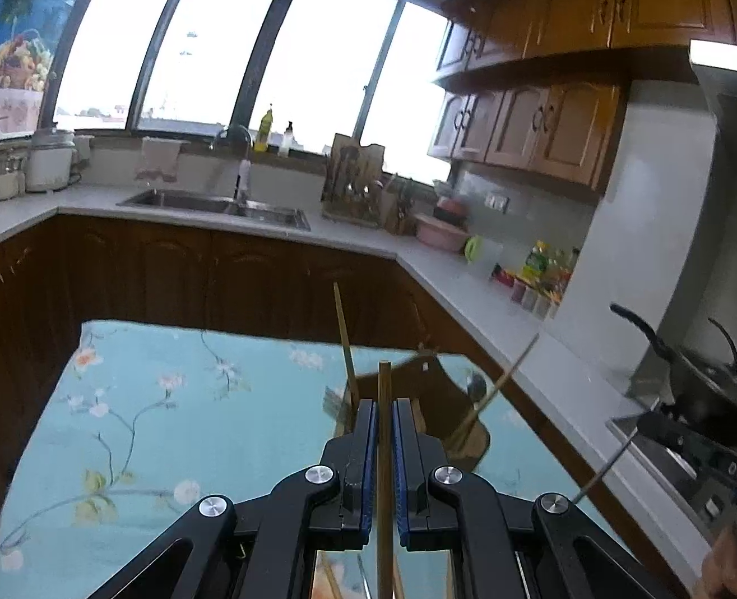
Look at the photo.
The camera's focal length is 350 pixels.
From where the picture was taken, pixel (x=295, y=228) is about 1.31 metres away.
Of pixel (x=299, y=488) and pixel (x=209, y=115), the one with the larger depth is pixel (x=209, y=115).
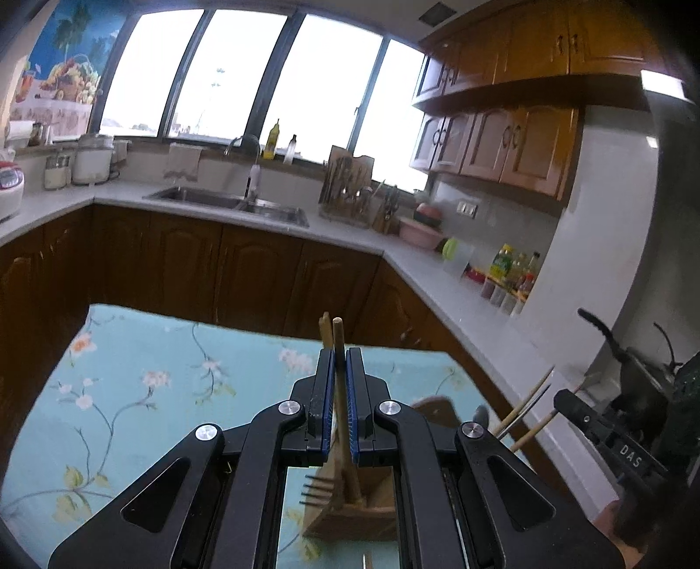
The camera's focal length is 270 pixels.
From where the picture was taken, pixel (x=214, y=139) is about 1.43 metres away.
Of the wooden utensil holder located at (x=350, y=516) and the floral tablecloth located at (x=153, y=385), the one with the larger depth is the floral tablecloth.
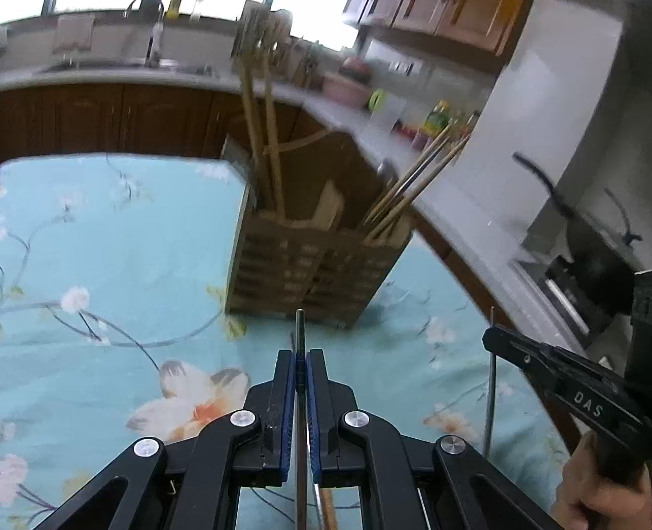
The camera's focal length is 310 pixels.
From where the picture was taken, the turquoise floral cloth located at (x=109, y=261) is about 0.28 metres away.
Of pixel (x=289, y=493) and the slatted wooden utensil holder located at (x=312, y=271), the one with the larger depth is the slatted wooden utensil holder located at (x=312, y=271).
